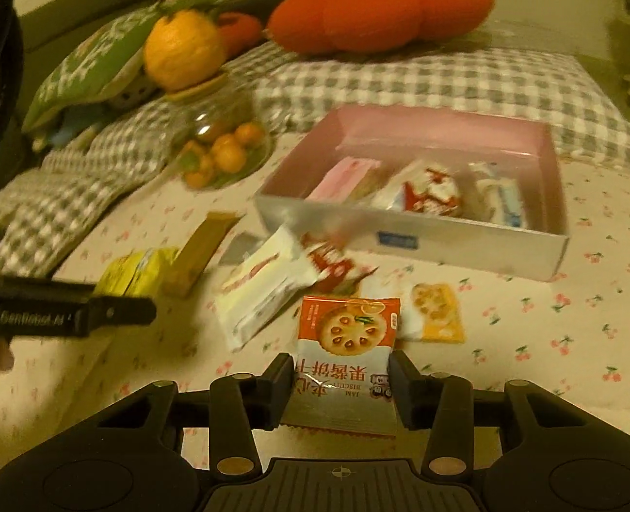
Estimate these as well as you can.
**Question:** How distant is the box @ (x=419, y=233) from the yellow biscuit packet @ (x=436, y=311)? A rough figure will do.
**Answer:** About 6 cm

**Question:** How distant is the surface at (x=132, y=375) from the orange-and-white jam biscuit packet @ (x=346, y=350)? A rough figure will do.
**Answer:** About 21 cm

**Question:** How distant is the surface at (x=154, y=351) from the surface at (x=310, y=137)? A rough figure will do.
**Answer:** About 26 cm

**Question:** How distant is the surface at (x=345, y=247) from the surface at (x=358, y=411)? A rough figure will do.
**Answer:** About 19 cm

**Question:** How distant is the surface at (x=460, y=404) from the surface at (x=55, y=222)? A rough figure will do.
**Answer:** About 49 cm

